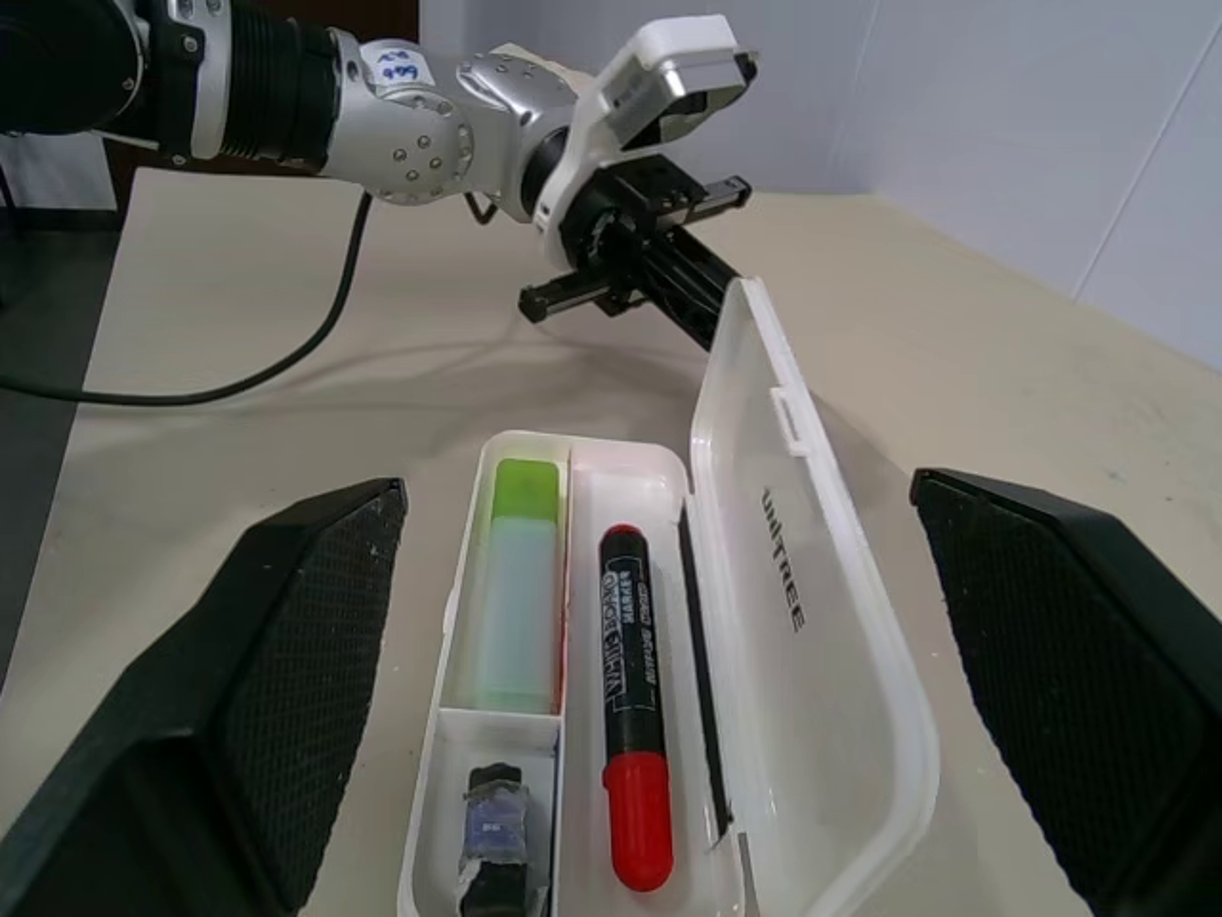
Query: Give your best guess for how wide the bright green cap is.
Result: Something like 26 millimetres.
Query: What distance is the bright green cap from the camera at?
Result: Looks like 313 millimetres.
